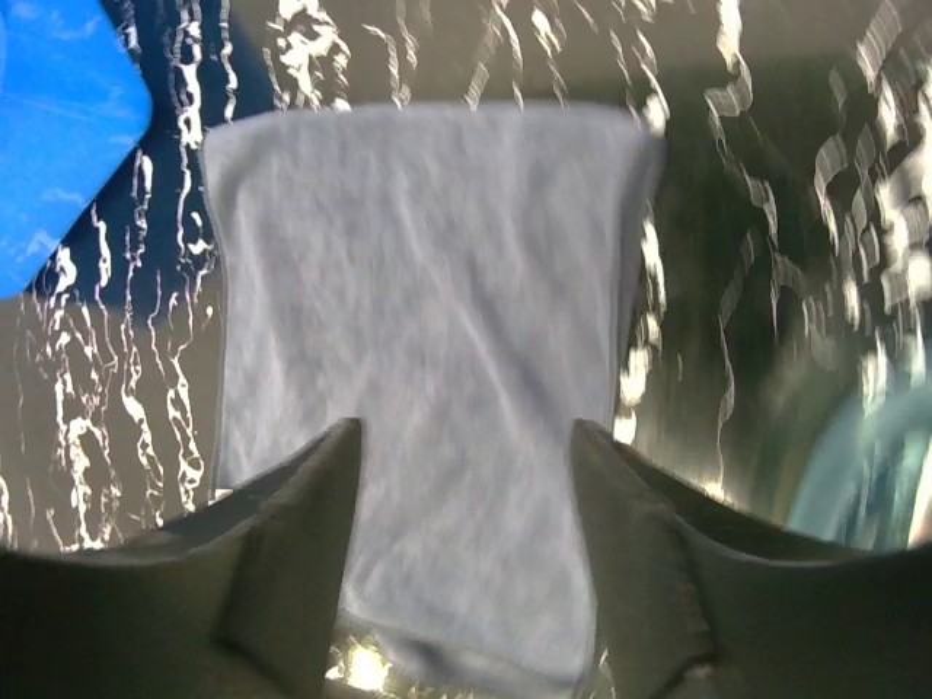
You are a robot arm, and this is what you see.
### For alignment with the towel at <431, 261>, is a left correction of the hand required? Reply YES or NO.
YES

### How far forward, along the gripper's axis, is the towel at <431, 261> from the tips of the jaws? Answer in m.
~0.182 m

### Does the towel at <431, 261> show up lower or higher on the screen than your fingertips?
higher

